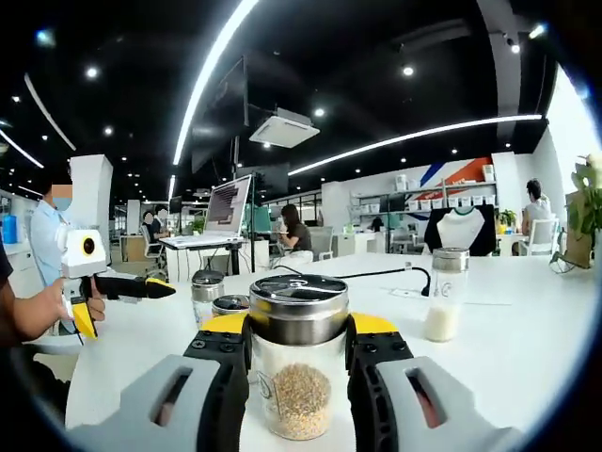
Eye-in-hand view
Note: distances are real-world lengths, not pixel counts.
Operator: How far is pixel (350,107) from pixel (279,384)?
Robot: 3.66 metres
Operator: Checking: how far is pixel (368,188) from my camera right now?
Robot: 5.46 metres
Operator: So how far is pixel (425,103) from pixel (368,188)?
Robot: 3.23 metres
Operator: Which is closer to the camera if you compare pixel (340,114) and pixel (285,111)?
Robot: Pixel (285,111)
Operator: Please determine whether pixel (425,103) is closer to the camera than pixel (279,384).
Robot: Nope
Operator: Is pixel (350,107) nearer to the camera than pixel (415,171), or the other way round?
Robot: Pixel (350,107)
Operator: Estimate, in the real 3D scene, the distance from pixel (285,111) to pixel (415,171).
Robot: 3.88 metres
